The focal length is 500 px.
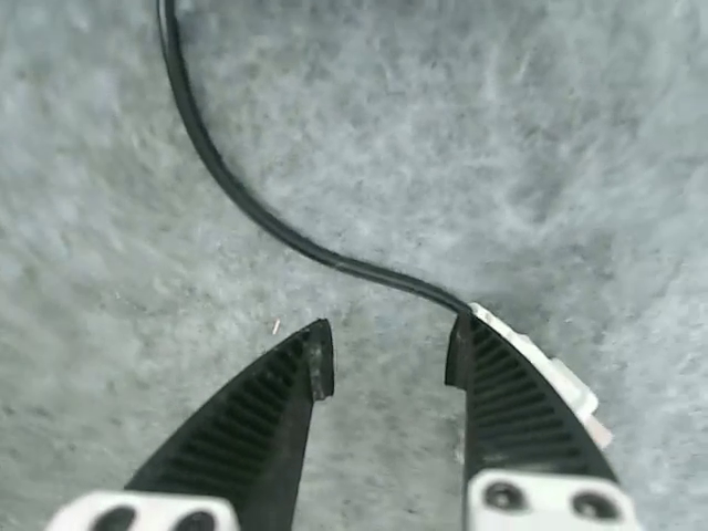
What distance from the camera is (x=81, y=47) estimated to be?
0.099 m

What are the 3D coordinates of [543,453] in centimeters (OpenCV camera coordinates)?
(3.3, 3.3, 8.5)

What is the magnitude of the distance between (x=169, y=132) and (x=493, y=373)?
0.086 metres

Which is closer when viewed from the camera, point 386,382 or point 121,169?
point 121,169

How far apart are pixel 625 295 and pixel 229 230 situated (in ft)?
0.356

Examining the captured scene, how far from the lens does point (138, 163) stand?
110mm

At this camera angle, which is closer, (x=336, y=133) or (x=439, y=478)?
(x=336, y=133)

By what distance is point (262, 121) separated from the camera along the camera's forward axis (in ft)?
0.358

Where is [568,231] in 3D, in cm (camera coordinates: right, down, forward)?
(5.6, -0.7, 12.9)

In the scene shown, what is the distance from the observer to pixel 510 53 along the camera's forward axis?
0.356 ft

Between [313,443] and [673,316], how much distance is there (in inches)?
4.38

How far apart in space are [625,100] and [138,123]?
0.356ft

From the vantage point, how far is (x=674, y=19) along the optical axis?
4.30 inches

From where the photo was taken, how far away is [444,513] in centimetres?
17.1

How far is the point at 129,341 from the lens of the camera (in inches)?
5.04

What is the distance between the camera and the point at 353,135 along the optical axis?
112 mm

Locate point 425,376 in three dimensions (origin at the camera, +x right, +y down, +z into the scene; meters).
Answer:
(0.022, 0.034, 0.144)

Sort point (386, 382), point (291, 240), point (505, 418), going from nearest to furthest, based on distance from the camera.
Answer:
point (505, 418) < point (291, 240) < point (386, 382)

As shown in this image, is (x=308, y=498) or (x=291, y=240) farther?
(x=308, y=498)

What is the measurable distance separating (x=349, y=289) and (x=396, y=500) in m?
0.082

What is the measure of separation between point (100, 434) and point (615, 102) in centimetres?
15.7

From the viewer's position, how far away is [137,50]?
100 mm

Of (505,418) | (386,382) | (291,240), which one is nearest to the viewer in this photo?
(505,418)
